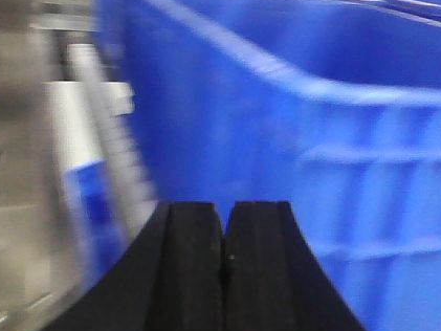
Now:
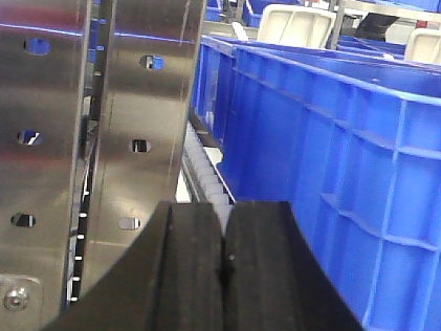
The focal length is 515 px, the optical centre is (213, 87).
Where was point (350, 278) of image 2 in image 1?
hidden
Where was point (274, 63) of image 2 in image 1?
[166, 18]
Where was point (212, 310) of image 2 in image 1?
on the gripper
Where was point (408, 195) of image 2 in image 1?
[321, 201]
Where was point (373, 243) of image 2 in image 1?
hidden
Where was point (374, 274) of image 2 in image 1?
hidden
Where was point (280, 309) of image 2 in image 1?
on the gripper
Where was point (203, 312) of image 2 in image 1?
on the gripper
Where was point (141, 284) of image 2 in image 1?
on the gripper
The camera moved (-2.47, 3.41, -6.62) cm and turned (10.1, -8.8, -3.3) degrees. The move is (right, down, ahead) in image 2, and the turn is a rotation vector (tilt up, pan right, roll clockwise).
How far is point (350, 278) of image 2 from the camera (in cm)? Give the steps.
Same point in image 1: hidden, so can't triangulate
Depth by eye ~ 29.3 cm
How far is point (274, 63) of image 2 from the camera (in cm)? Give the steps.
Same point in image 1: (166, 18)
Lens distortion: small
With the camera's turn undone = (166, 18) rotated by (-10.1, 8.8, 3.3) degrees = (247, 109)
Parallax in y = 109 - 63 = 46 px
Pixels from centre = 109 - 87 = 22 px
Depth = (focal length * move down - pixels from centre * move ahead) / parallax = (515 * 3.41 - 22 * (-6.62)) / 46 = (1756.15 - (-145.64)) / 46 = 1901.79 / 46 = 41.3 cm
